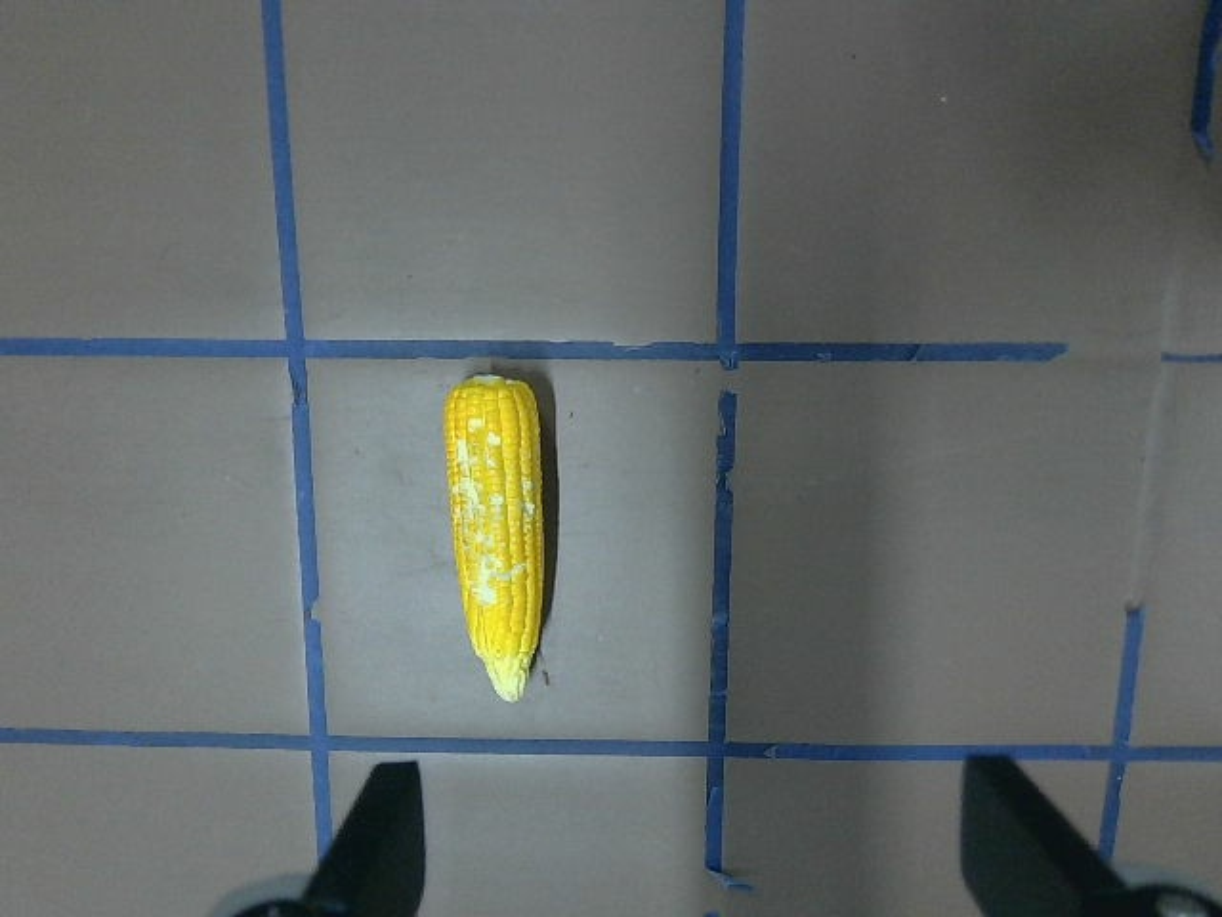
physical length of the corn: 0.188 m
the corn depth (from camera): 0.458 m
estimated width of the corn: 0.047 m
